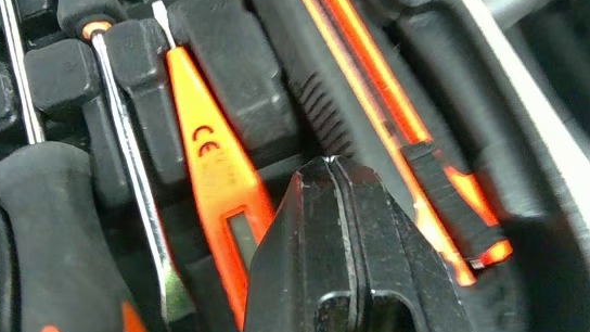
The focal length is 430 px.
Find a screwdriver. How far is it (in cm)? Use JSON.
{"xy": [232, 200], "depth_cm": 10.7}
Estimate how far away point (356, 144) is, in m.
0.105
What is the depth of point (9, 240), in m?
0.102
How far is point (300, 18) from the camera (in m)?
0.118
